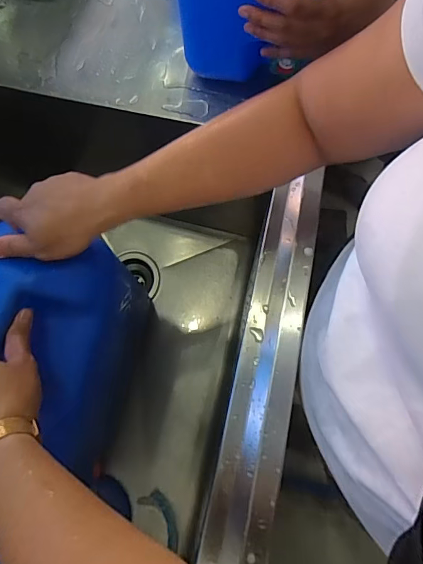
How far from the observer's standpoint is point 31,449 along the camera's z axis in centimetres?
31.7

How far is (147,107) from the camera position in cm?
51.0

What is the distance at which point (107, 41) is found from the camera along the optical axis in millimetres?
531

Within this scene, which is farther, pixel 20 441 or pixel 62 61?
pixel 62 61

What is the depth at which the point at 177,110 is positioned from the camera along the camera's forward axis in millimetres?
505

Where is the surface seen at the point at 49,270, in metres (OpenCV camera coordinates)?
(-0.164, -0.017, 0.405)

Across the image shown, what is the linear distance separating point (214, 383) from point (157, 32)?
610 millimetres

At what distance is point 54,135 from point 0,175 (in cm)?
14.7

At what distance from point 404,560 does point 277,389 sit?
15.1cm

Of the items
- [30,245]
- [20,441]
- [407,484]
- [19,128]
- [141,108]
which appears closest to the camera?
[407,484]

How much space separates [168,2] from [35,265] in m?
0.462

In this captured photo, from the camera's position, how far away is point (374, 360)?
11.90 inches

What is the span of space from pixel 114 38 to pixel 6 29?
0.178 metres

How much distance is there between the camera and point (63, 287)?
0.413m

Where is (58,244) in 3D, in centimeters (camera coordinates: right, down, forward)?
(-14.7, -4.0, 37.8)

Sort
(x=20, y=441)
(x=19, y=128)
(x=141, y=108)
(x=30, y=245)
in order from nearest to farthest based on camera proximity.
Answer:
(x=20, y=441), (x=30, y=245), (x=141, y=108), (x=19, y=128)

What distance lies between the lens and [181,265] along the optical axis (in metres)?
0.858

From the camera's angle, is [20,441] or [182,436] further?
[182,436]

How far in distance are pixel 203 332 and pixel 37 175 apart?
496 mm

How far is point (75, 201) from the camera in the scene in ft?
1.191

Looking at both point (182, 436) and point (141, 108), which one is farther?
point (182, 436)

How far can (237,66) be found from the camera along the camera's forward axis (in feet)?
1.528

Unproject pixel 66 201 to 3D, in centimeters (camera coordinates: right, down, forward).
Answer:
(-13.9, -8.0, 36.6)
